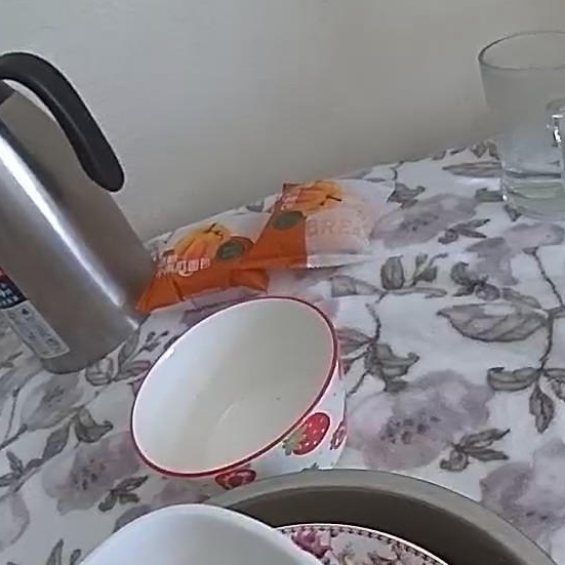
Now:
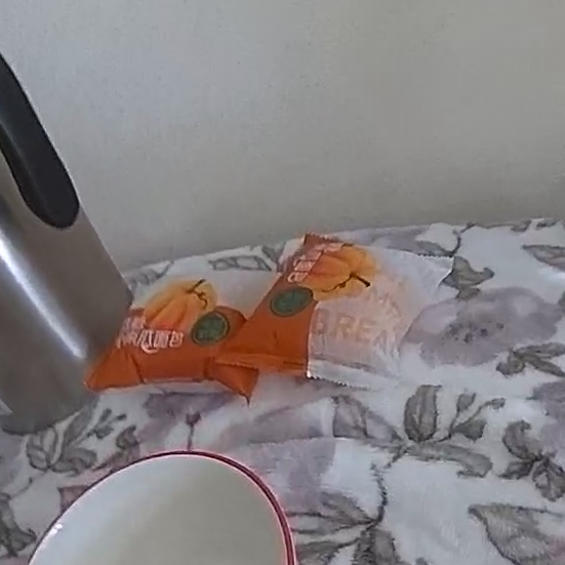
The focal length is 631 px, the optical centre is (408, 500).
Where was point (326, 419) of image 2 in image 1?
[326, 291]
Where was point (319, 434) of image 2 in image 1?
[323, 299]
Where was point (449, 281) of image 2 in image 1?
[393, 198]
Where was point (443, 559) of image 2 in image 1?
[426, 348]
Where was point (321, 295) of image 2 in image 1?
[308, 212]
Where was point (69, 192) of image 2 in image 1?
[117, 166]
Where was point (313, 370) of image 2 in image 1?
[311, 262]
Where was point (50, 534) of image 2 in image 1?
[146, 383]
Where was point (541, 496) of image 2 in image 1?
[483, 300]
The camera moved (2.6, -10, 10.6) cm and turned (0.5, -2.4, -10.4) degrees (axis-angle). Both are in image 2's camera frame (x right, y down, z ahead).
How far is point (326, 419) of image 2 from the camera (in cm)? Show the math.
In image 1: (326, 291)
Lens distortion: too large to triangulate
Depth by eye: about 28.5 cm
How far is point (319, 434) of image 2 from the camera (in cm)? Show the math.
In image 1: (323, 299)
Lens distortion: too large to triangulate
Depth by eye: about 28.0 cm
